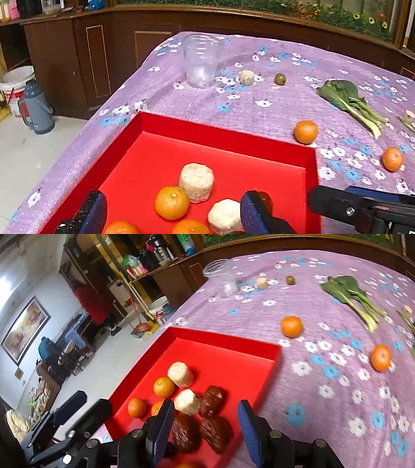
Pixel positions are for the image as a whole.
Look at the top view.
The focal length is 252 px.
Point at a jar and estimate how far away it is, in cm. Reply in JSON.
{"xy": [200, 61], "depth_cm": 42.4}
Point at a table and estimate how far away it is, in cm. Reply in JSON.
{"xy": [277, 107], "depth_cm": 40.5}
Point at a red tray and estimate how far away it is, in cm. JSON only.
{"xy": [110, 164], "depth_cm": 28.1}
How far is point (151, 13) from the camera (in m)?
1.30
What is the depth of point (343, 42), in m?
1.11
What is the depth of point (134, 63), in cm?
151.8
